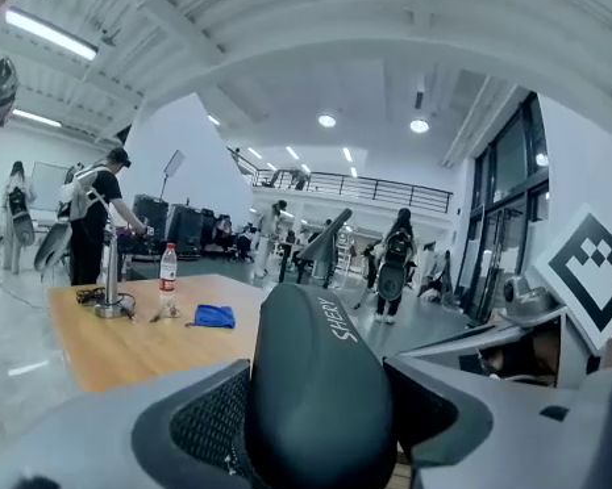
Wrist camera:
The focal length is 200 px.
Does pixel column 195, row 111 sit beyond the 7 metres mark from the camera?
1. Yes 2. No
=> 2
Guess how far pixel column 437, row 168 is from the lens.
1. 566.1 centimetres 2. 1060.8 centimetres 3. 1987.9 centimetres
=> 1
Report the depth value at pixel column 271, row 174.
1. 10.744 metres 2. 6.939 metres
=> 2
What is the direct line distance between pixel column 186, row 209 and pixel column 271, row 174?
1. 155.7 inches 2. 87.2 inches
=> 1
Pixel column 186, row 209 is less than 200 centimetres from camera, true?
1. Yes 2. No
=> 2
